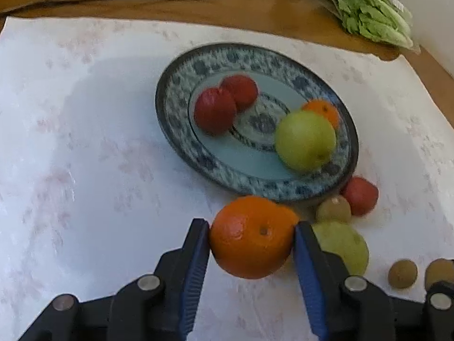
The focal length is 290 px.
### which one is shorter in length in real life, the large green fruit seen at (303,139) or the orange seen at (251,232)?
the orange

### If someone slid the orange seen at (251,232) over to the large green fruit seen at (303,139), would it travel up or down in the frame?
up

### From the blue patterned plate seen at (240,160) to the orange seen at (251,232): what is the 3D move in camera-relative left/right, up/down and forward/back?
7 mm to the right, 25 mm down, 107 mm back

